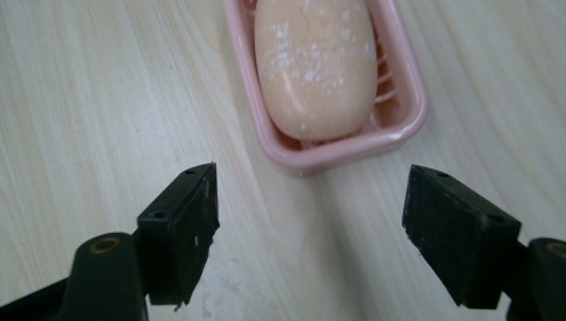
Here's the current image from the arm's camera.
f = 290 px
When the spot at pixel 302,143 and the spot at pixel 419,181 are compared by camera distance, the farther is the spot at pixel 302,143.
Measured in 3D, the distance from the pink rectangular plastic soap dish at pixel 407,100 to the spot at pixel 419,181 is 7cm.
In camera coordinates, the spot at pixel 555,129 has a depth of 16cm.
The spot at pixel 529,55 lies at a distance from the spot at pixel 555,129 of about 4cm.
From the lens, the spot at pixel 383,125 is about 15cm away.
